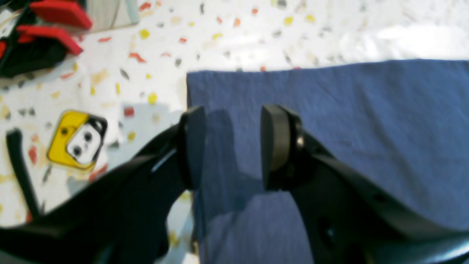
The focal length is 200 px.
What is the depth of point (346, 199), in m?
0.063
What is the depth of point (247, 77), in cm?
21.2
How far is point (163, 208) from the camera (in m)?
0.084
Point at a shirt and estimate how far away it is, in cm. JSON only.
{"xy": [347, 110], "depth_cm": 20.9}
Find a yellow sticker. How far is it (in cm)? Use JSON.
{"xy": [77, 141], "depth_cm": 18.7}
